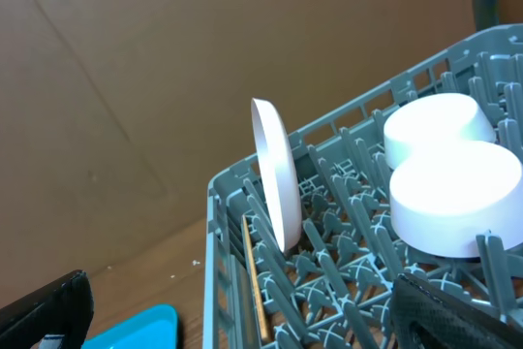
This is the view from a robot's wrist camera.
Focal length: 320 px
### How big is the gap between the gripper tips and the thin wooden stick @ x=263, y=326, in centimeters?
about 26.3 centimeters

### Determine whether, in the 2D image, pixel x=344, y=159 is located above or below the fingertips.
above

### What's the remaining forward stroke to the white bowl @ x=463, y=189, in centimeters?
about 14.8 centimeters

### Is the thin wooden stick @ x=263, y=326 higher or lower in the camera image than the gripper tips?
lower

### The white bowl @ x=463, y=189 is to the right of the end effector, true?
yes

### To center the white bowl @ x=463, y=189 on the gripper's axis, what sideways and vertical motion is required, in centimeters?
17.5 centimeters to the right, 4.3 centimeters down

